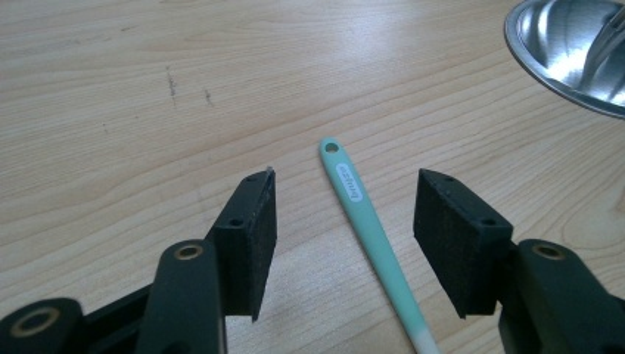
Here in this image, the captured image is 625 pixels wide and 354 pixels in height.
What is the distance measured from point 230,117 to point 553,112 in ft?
0.689

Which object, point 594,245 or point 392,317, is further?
point 594,245

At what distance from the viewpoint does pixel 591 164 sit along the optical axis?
18.8 centimetres

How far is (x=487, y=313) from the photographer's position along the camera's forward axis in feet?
0.248

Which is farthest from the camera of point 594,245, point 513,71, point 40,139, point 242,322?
point 513,71

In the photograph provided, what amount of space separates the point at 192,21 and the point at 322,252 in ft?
0.671

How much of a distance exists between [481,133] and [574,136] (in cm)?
5.9

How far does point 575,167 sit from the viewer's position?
0.613ft

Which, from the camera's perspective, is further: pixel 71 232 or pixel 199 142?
pixel 199 142

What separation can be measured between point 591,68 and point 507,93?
6.6cm

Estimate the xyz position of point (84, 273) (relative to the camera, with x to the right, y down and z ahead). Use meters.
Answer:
(-0.105, 0.045, 0.146)

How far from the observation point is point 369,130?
7.68 inches

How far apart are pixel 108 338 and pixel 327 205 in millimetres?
119

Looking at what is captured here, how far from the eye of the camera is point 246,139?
0.188 meters

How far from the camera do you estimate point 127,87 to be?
8.13 inches

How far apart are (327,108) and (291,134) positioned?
32 mm

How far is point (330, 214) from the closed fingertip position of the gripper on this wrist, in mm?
55

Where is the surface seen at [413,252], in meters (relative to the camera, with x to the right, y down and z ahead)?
(0.050, 0.038, 0.157)

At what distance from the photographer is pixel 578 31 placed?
24.6cm

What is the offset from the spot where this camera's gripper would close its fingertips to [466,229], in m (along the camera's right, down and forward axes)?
(0.026, 0.006, -0.038)

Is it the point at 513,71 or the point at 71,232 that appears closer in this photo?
the point at 71,232

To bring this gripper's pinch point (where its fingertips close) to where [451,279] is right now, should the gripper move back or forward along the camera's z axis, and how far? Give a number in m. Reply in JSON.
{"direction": "back", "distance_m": 0.030}

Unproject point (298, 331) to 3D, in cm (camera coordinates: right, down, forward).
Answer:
(-0.6, 6.7, 13.7)

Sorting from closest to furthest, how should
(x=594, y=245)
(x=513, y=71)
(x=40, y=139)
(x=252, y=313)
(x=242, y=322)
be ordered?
(x=252, y=313) < (x=242, y=322) < (x=594, y=245) < (x=40, y=139) < (x=513, y=71)

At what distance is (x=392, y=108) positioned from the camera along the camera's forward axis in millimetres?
205

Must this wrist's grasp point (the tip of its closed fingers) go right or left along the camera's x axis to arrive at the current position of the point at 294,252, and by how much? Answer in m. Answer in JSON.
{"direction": "left", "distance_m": 0.019}

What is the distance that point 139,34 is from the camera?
23.4 centimetres
